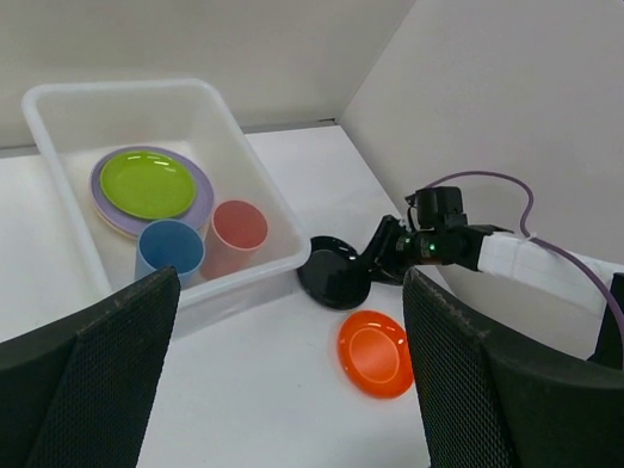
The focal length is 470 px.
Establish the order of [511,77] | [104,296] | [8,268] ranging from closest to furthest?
[104,296]
[8,268]
[511,77]

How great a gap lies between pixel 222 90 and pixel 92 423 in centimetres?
85.0

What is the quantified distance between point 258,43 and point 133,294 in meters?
0.786

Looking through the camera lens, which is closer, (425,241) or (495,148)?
(425,241)

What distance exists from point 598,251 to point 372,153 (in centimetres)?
52.6

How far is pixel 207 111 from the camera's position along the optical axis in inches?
32.83

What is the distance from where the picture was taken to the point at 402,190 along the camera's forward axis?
106.9 centimetres

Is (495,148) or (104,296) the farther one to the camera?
(495,148)

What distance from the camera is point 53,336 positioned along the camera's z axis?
0.090 metres

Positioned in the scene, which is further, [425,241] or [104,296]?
[425,241]

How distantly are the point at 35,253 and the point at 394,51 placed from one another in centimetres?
79.1

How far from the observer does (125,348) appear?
0.354 feet

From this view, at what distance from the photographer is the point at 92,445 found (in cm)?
9.2

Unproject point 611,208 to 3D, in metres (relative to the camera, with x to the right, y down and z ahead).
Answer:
(0.473, -0.041, 0.738)

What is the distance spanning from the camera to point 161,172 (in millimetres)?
801

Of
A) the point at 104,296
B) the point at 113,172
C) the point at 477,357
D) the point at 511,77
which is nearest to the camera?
the point at 477,357

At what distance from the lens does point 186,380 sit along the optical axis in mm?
651

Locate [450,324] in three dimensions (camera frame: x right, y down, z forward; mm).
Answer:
(29, 19, 100)

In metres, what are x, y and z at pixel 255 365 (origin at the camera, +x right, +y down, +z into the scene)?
(-0.084, 0.197, 0.707)

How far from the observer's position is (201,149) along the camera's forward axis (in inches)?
34.17

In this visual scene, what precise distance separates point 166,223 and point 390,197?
1.975ft

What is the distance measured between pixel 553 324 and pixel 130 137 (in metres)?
0.828

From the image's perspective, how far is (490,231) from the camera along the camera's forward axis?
0.659m
